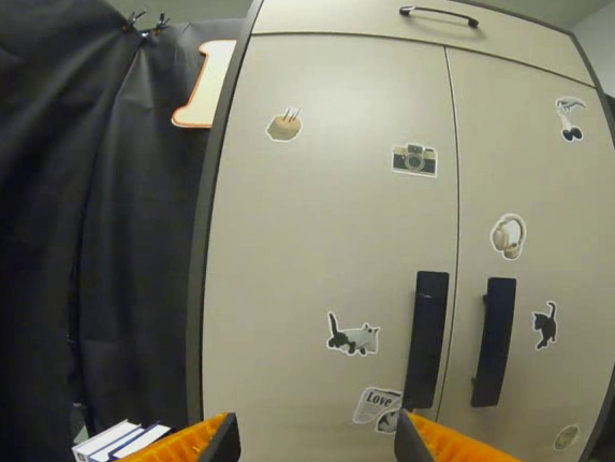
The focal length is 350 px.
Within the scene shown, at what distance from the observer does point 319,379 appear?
0.30m

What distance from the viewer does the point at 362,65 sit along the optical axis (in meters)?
0.36

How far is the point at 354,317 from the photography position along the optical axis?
12.13 inches

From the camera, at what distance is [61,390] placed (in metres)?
0.52

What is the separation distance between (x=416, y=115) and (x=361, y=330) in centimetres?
26.4

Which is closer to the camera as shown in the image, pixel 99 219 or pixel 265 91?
pixel 265 91

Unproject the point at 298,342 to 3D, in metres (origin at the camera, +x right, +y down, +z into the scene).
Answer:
(-0.009, 0.118, 0.307)

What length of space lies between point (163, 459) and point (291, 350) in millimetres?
225

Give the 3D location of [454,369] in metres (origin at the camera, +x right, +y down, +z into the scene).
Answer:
(0.146, 0.152, 0.290)

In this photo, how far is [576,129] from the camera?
0.33 meters

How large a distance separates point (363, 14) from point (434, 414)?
56.7cm

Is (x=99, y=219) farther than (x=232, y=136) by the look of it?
Yes

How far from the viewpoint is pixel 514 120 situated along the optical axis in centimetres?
33.9

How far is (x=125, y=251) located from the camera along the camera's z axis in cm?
66.8

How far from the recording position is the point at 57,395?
0.50 meters
